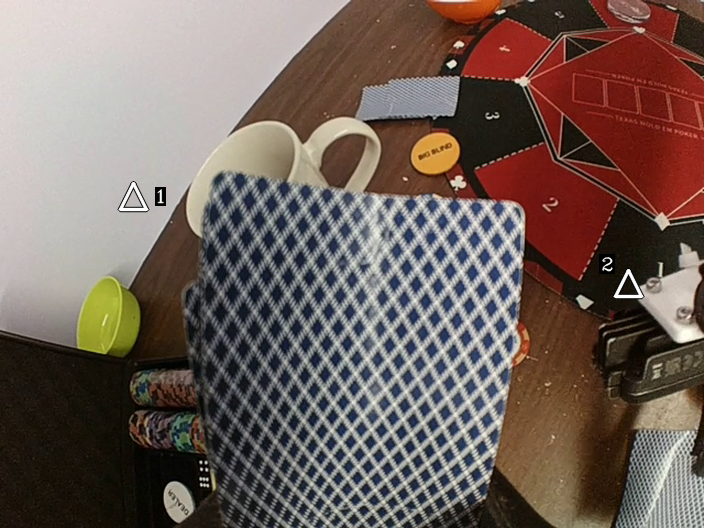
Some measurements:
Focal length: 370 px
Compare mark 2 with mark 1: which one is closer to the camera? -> mark 2
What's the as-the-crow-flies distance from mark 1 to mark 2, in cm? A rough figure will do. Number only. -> 55
